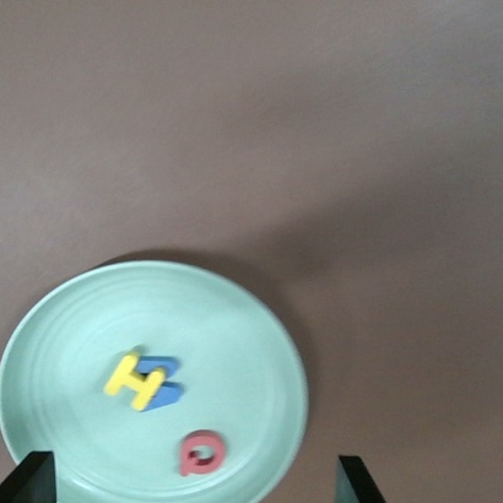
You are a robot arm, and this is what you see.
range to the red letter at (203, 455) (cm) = 34.2
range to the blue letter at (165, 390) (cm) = 32.4
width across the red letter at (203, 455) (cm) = 3.2
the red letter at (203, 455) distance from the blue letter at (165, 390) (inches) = 2.3
